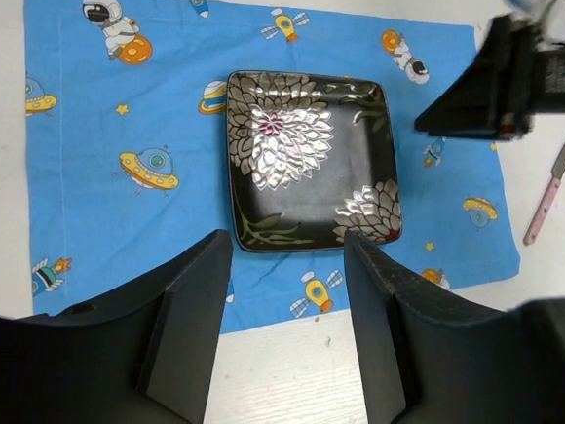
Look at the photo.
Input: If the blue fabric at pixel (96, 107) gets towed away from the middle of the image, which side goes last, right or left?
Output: right
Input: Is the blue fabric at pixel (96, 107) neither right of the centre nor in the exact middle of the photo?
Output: yes
